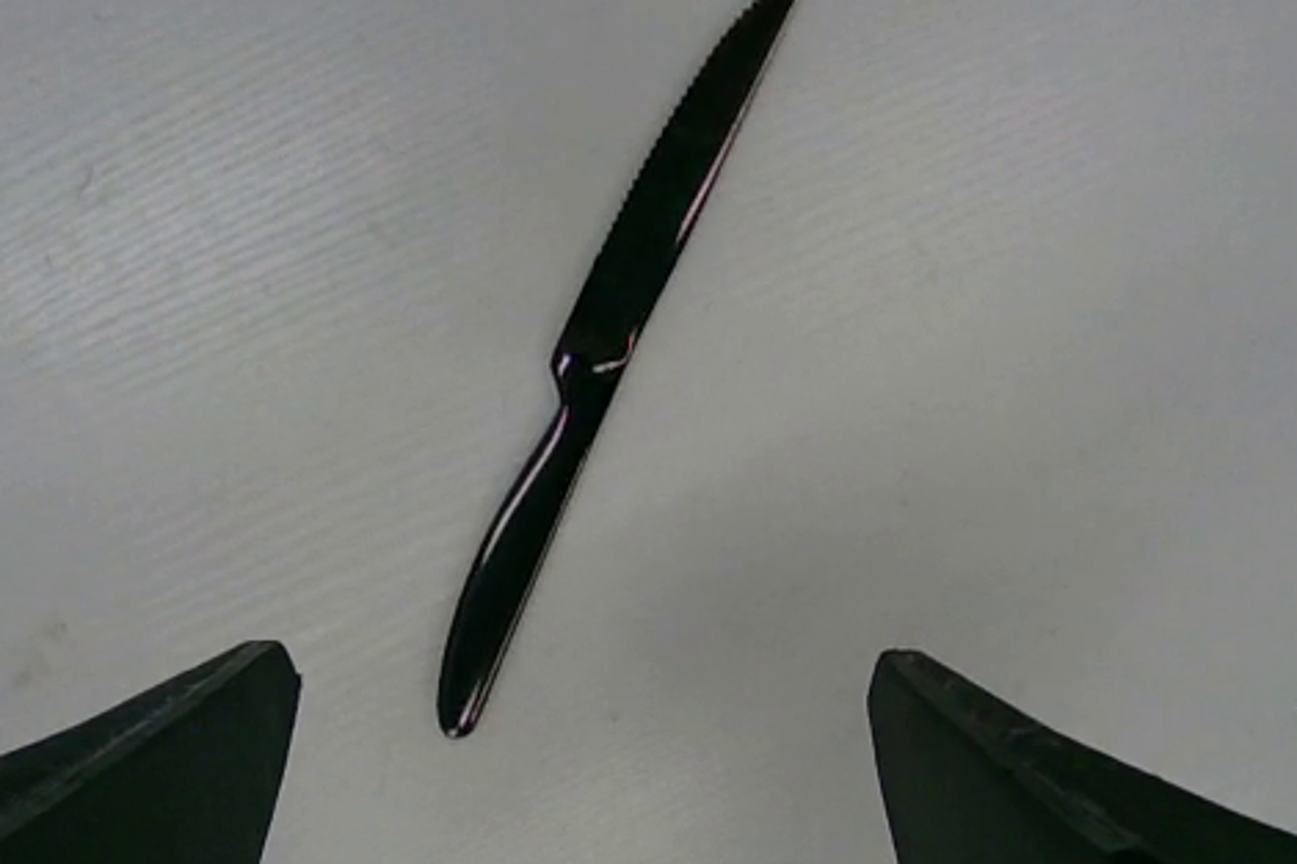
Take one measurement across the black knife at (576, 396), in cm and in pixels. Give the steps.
Real size: about 19.4 cm
Endpoints: (439, 709), (748, 9)
Size in the image = sqrt((748 - 439)^2 + (709 - 9)^2) = 765 px
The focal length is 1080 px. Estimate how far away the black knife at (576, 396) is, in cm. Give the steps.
Depth = focal length * real size / size in the image = 1080 * 19.4 / 765 = 27.4 cm
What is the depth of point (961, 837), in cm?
11.3
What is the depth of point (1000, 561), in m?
0.300
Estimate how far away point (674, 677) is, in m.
0.295
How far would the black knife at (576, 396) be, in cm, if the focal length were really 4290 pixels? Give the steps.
Depth = focal length * real size / size in the image = 4290 * 19.4 / 765 = 108.8 cm
